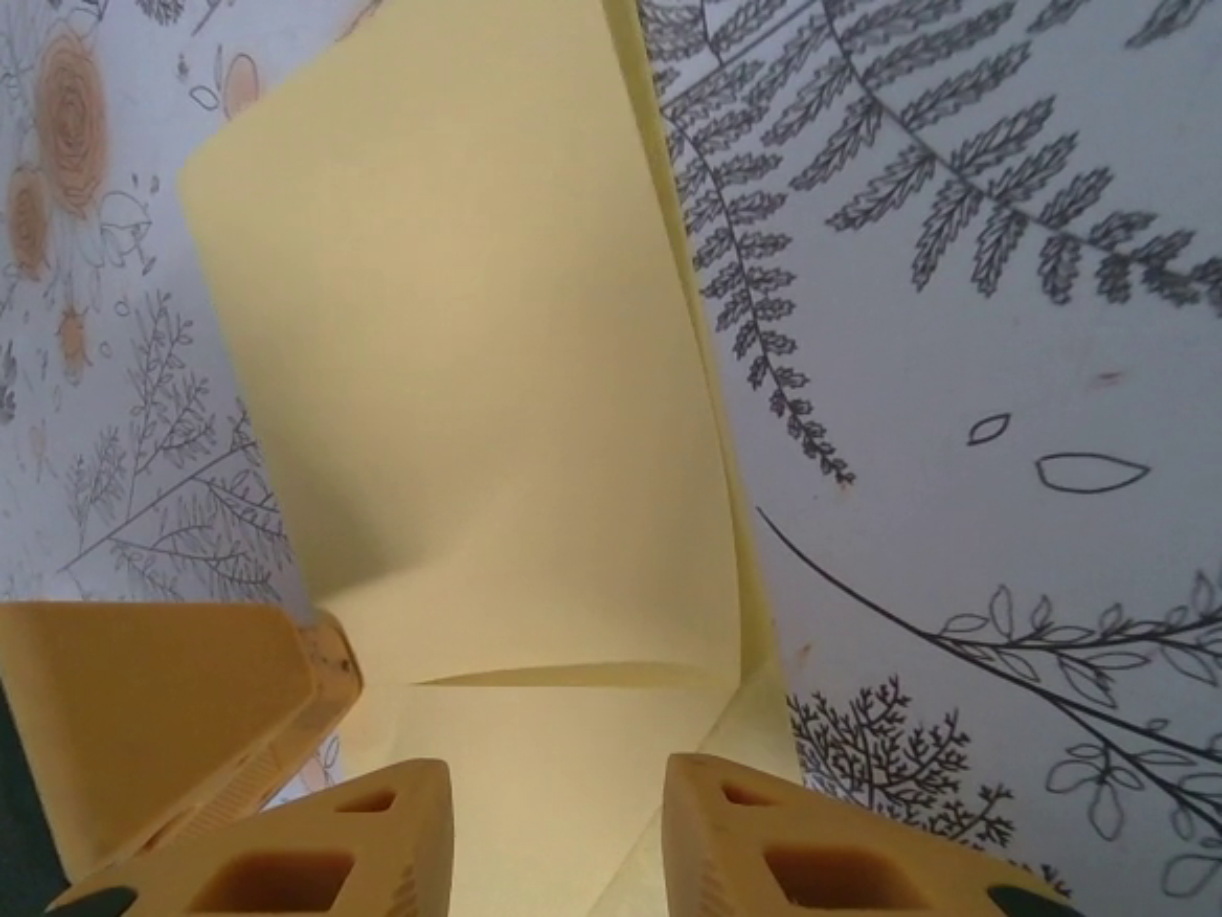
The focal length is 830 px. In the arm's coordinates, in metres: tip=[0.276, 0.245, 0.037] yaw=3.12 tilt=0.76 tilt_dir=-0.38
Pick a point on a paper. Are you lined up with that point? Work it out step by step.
Paper: pixel (430, 229)
Where the gripper would land if it went straight down: (677, 726)
Offset right in the image ≈ -0.045 m
Offset up in the image ≈ 0.067 m
Image right, in the arm's axes = (cos(yaw), sin(yaw)) = (cos(3.12), sin(3.12)) = (-1.000, 0.022)
Image up, in the arm's axes = (-sin(yaw), cos(yaw)) = (-0.022, -1.000)
Move = offset right × image right + offset up × image up = -0.045 × (-1.000, 0.022) + 0.067 × (-0.022, -1.000) = (0.044, -0.068) m
Target = tip + move = (0.276, 0.245) + (0.044, -0.068) = (0.320, 0.177) m
Length of the move = √(0.044² + (-0.068)²) = 0.081 m
Lined up (within 0.02 m)? 0.081 ≥ 0.02, so no
